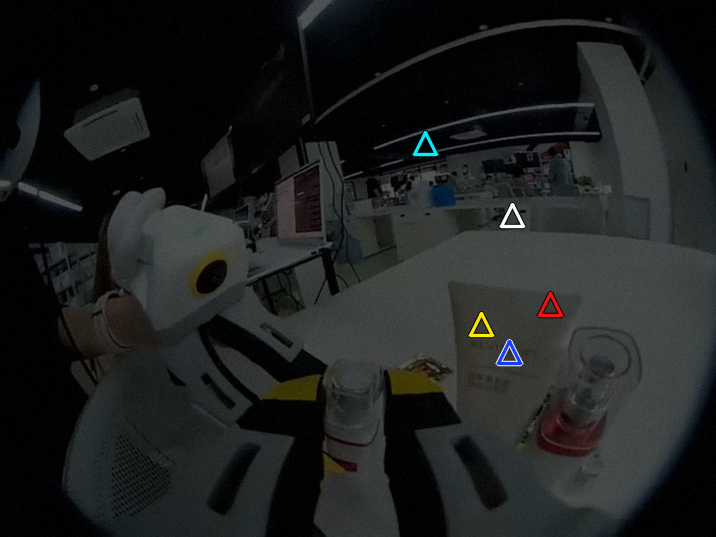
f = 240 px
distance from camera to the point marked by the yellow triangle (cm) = 8.7
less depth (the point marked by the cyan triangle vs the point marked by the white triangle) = point marked by the white triangle
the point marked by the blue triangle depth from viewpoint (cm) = 7.8
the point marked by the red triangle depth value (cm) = 6.4
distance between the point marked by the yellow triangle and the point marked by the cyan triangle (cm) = 608.1
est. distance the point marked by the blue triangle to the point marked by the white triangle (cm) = 234.0
